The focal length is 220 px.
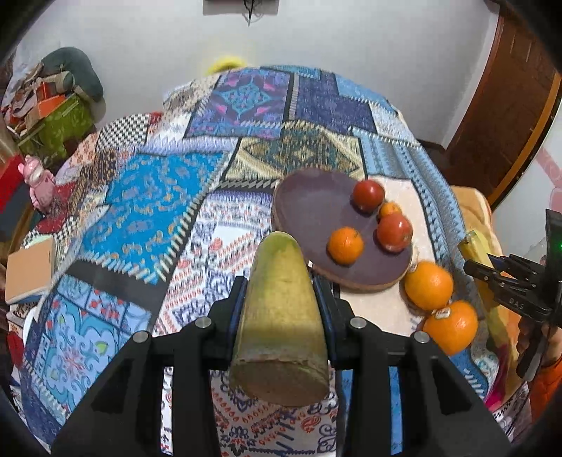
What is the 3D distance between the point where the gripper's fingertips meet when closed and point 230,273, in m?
0.094

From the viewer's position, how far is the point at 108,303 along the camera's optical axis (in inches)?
6.13

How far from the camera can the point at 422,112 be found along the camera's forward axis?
1427 mm

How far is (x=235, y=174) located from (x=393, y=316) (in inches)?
11.15

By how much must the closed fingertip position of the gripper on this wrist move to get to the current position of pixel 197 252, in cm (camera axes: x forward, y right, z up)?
(8.8, -9.0, 0.8)

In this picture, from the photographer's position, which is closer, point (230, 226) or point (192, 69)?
point (230, 226)

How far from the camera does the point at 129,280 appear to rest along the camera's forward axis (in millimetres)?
177

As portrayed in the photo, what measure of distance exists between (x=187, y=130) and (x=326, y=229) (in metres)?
0.348

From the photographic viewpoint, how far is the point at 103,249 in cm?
19.3

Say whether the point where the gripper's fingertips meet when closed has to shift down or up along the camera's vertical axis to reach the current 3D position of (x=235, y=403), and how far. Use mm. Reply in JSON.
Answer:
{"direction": "down", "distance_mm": 102}

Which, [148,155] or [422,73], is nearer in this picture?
[148,155]

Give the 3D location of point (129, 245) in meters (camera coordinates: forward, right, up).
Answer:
(0.202, -0.174, -0.021)

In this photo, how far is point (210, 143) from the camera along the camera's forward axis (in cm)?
37.0

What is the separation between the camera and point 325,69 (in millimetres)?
1105

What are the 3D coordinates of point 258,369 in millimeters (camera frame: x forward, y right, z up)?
(59, -7, -46)

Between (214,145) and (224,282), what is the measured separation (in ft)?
0.899

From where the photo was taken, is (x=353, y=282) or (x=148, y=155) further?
(x=148, y=155)

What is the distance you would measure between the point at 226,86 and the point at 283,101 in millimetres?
149

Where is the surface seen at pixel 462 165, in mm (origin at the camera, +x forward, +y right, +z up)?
(1505, 1763, 596)

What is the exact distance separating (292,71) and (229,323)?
655 mm

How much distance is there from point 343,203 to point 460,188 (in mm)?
275

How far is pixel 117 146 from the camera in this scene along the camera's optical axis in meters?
0.562

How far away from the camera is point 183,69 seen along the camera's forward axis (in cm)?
92.8

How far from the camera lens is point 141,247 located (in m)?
0.205

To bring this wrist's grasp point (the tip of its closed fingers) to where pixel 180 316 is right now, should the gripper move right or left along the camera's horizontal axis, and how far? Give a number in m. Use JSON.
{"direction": "left", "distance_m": 0.091}

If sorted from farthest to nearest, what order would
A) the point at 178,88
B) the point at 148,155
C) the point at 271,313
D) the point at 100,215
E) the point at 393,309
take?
the point at 178,88, the point at 148,155, the point at 100,215, the point at 393,309, the point at 271,313

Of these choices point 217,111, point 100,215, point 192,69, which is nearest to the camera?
point 100,215
